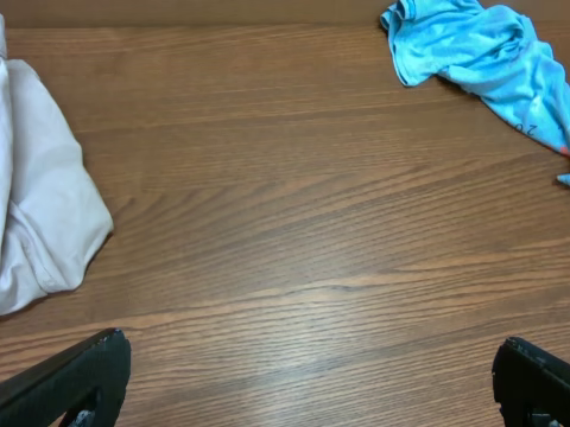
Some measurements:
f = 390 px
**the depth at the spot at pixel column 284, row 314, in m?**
approximately 0.364 meters

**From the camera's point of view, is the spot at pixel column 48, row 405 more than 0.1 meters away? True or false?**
false

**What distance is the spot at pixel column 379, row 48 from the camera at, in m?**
approximately 0.547 meters

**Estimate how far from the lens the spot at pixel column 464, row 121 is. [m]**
approximately 0.499 meters

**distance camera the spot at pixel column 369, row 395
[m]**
approximately 0.337 meters

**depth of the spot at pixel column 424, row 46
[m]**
approximately 0.535 meters

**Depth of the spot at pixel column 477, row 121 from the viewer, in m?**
approximately 0.501 meters

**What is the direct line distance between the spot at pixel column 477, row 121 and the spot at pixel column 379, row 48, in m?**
approximately 0.175 meters

